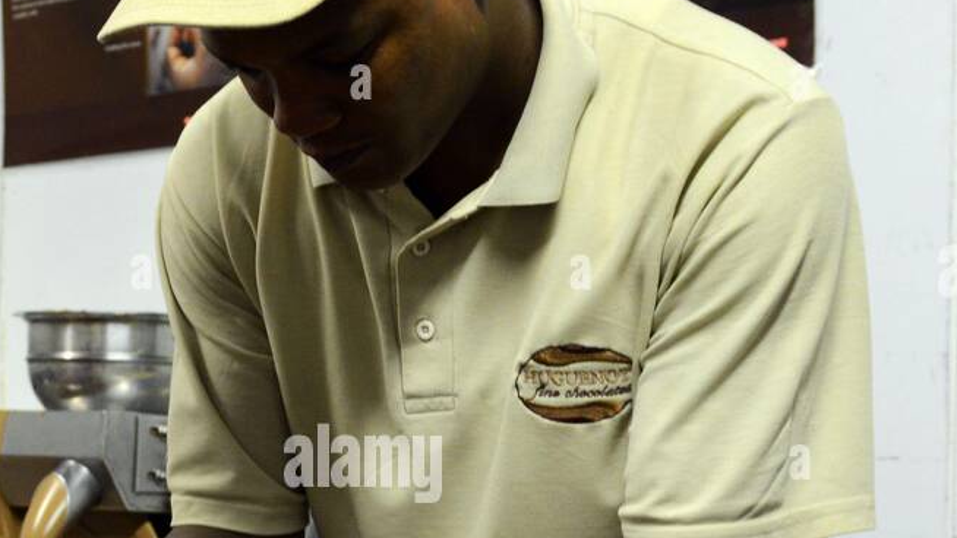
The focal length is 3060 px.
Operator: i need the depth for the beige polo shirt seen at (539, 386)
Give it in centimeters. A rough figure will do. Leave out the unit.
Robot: 184
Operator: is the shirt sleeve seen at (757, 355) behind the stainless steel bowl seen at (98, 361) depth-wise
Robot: no
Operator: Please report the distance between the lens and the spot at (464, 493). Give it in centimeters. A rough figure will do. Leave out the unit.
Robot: 189
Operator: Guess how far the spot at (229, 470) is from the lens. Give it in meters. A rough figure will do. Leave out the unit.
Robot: 2.03
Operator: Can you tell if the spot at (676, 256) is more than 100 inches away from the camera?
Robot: no
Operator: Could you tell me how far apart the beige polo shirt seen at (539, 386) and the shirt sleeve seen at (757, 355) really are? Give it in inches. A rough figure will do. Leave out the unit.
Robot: 6
